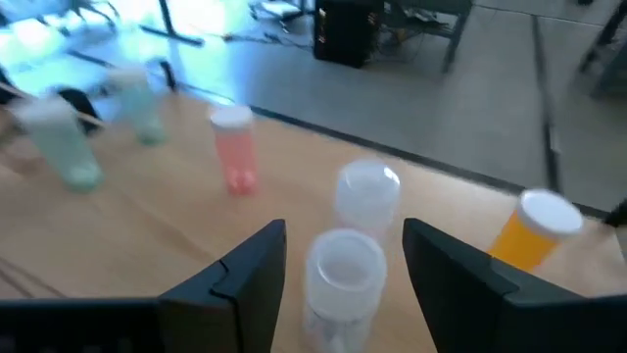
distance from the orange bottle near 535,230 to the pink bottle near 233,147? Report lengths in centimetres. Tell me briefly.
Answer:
The distance is about 16.8 centimeters.
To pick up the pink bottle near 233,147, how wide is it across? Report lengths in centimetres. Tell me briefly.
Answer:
Close to 2.4 centimeters.
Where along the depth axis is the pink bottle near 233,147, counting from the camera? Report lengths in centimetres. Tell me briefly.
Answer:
20.0 centimeters or so.
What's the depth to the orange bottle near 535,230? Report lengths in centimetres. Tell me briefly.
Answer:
It's roughly 14.3 centimeters from the lens.
